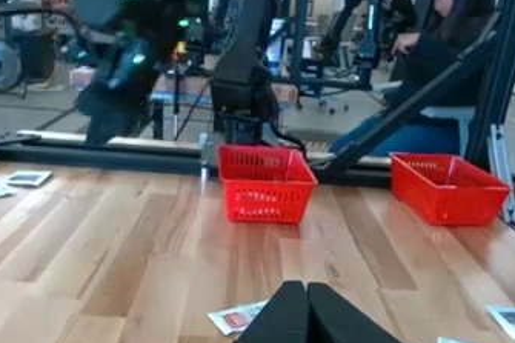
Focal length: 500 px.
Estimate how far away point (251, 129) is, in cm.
73.3
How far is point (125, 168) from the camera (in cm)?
76.9
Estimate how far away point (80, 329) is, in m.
0.39
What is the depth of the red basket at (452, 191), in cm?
67.4
